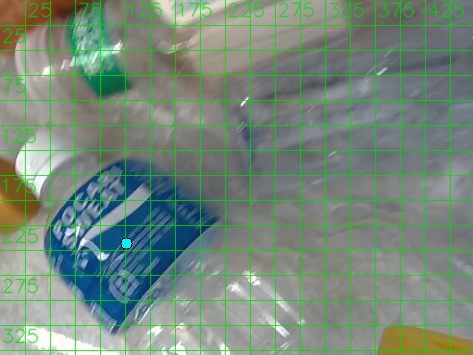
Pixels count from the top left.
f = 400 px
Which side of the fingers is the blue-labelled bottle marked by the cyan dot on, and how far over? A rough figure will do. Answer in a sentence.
The side-to-side move that centers the gripper on the blue-labelled bottle marked by the cyan dot is 2 centimetres to the left.

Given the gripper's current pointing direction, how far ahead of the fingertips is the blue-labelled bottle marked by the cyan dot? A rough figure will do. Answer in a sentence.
The blue-labelled bottle marked by the cyan dot lies ahead of the gripper tips, along the gripper axis, by 6 centimetres.

